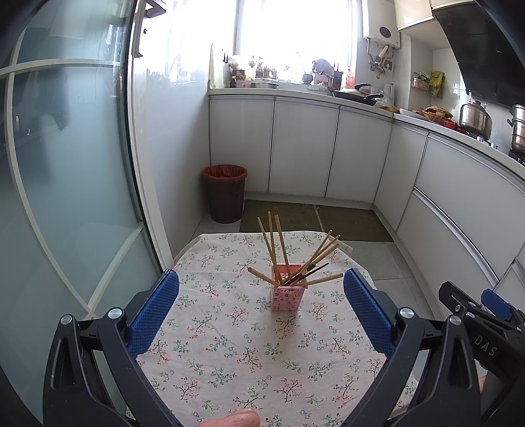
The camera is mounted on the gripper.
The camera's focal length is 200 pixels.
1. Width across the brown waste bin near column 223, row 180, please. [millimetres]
That'd be about 219mm.
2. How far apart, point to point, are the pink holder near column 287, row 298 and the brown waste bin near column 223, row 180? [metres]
It comes to 0.758m.
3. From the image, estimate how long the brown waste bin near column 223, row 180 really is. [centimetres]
It's 36.8cm long.
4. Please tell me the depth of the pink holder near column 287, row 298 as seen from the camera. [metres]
Somewhere near 0.435m.
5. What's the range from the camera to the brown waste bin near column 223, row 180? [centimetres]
It's 103.9cm away.
